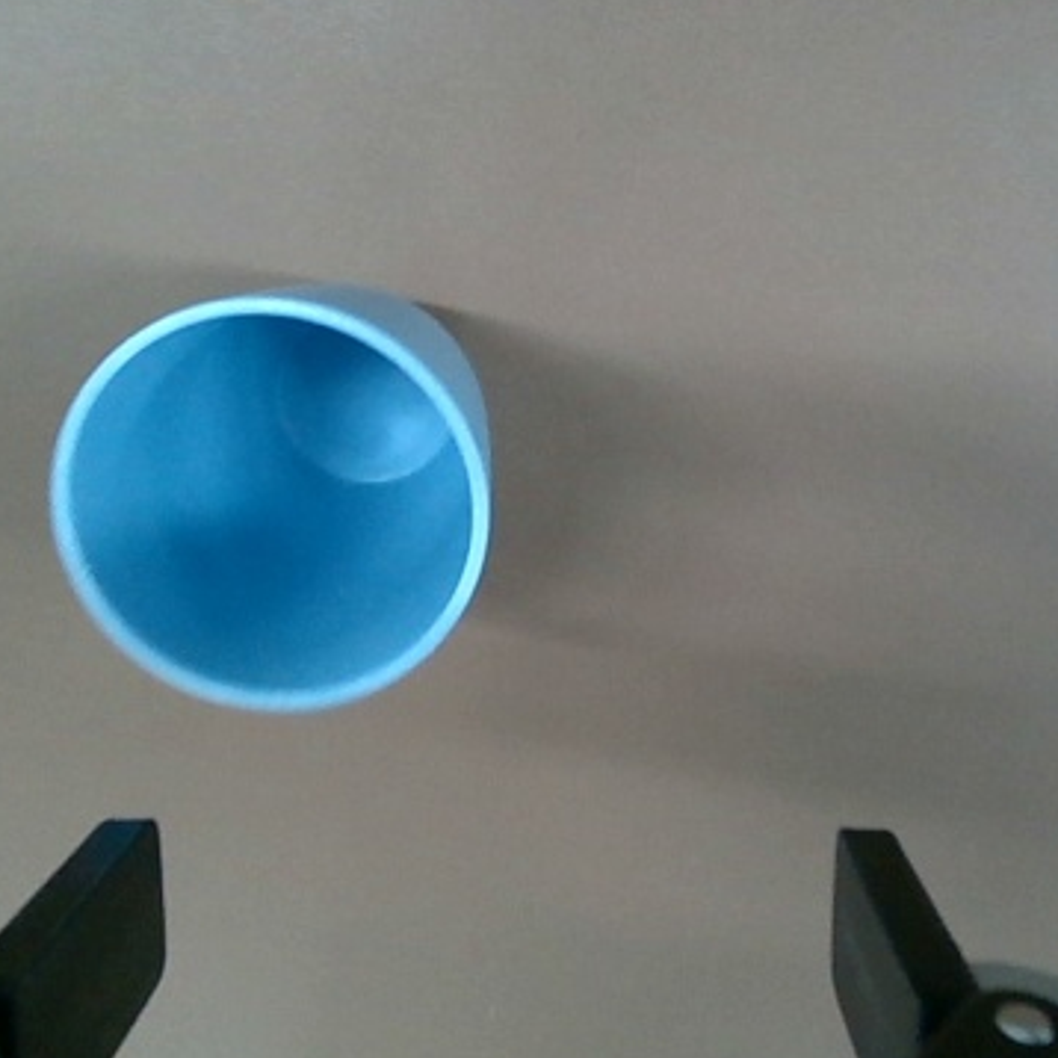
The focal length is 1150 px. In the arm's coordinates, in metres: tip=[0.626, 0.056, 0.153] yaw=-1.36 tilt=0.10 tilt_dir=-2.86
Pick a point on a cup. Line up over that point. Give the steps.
Cup: pixel (270, 468)
Where the gripper would land: (534, 535)
Offset right in the image: about -0.066 m
Offset up in the image: about 0.025 m
Image right, in the arm's axes = (cos(yaw), sin(yaw)) = (cos(-1.36), sin(-1.36)) = (0.209, -0.978)
Image up, in the arm's axes = (-sin(yaw), cos(yaw)) = (0.978, 0.209)
Move = offset right * image right + offset up * image up = -0.066 * (0.209, -0.978) + 0.025 * (0.978, 0.209) = (0.011, 0.070) m
Goal = tip + move = (0.626, 0.056) + (0.011, 0.070) = (0.637, 0.126) m
Distance to move = sqrt(0.011^2 + 0.070^2) = 0.071 m
Lined up already (within 0.02 m)? 0.071 >= 0.02, so no
